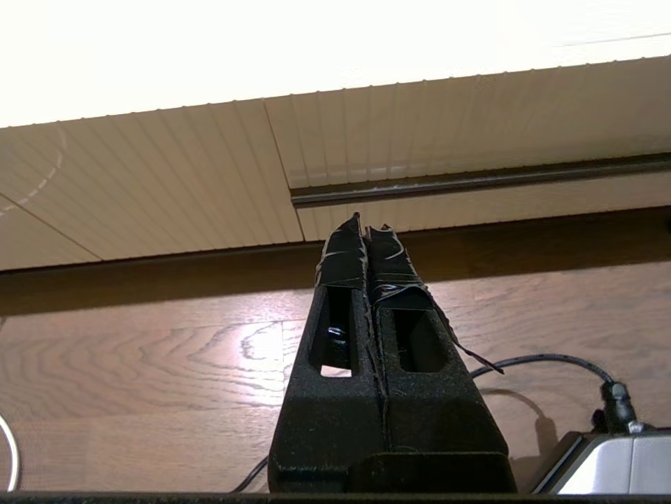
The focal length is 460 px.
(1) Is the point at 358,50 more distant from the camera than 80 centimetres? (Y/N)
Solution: N
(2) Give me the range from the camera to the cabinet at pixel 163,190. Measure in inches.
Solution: The camera is 20.0 inches from the cabinet at pixel 163,190.
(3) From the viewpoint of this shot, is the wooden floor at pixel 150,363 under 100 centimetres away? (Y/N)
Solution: Y
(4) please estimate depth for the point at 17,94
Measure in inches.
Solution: I'd say 15.7 inches.
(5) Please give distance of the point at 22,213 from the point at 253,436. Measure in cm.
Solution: Around 43.9 centimetres, point to point.
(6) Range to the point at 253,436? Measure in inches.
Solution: Close to 26.7 inches.
